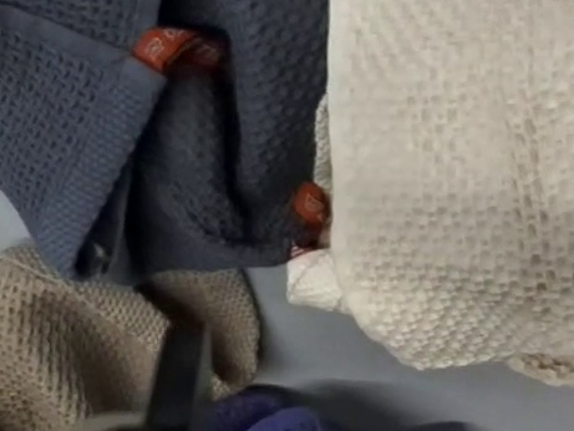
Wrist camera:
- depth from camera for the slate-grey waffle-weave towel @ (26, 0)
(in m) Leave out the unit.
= 0.30
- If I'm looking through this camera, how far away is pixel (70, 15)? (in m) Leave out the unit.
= 0.30
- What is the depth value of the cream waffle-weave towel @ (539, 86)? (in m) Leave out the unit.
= 0.24
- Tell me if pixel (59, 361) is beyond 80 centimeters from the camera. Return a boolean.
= false
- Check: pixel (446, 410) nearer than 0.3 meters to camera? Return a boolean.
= false
